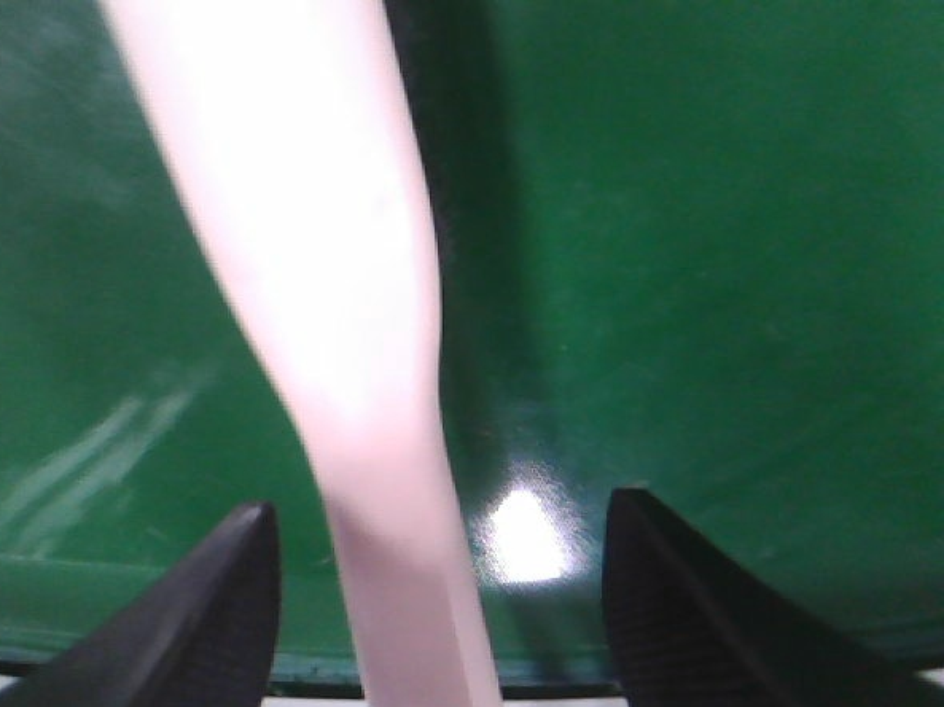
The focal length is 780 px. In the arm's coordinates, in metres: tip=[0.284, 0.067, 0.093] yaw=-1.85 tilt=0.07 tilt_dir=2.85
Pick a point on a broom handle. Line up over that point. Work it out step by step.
Broom handle: at (325, 287)
Where the gripper would land: (436, 452)
Gap right in the image ≈ -0.018 m
Gap up in the image ≈ 0.037 m
Image right, in the arm's axes = (cos(yaw), sin(yaw)) = (cos(-1.85), sin(-1.85)) = (-0.276, -0.961)
Image up, in the arm's axes = (-sin(yaw), cos(yaw)) = (0.961, -0.276)
Move = gap right × image right + gap up × image up = -0.018 × (-0.276, -0.961) + 0.037 × (0.961, -0.276) = (0.041, 0.007) m
New position = tip + move = (0.284, 0.067) + (0.041, 0.007) = (0.325, 0.074) m
Length of the move = √(0.041² + 0.007²) = 0.042 m
Lined up before the move (within 0.02 m)? 0.042 ≥ 0.02, so no
